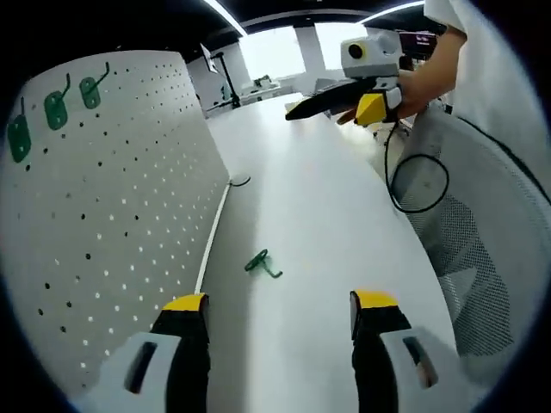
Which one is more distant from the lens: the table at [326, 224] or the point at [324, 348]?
The table at [326, 224]
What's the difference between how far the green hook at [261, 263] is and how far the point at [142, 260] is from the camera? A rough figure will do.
About 11 centimetres
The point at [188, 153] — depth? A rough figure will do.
About 29 centimetres
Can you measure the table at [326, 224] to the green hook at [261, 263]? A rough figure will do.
About 12 centimetres
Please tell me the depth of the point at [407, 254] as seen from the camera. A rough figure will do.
About 21 centimetres
